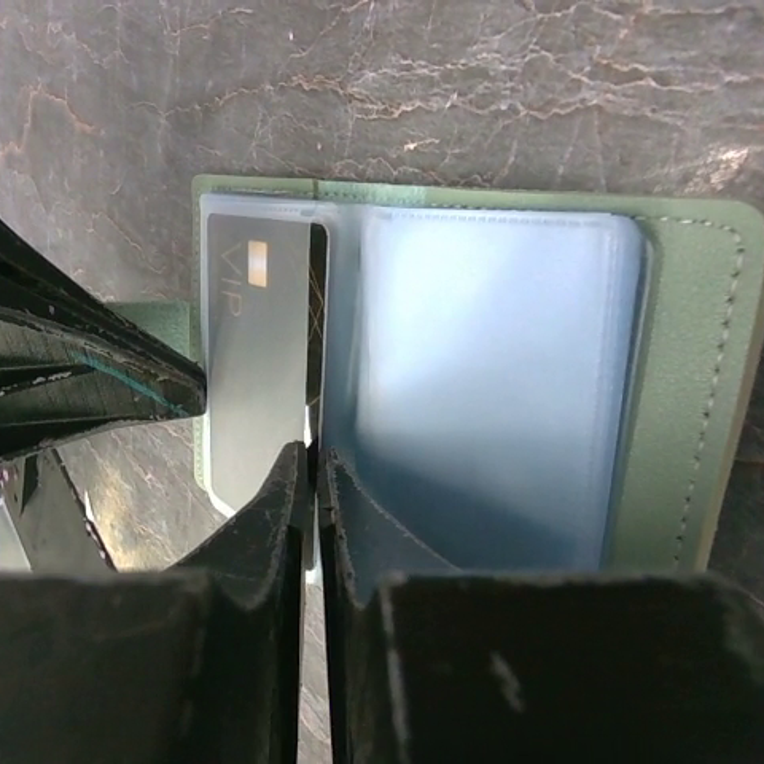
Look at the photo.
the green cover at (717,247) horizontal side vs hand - Right.
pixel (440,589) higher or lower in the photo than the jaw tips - Lower.
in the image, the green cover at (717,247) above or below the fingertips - Above.
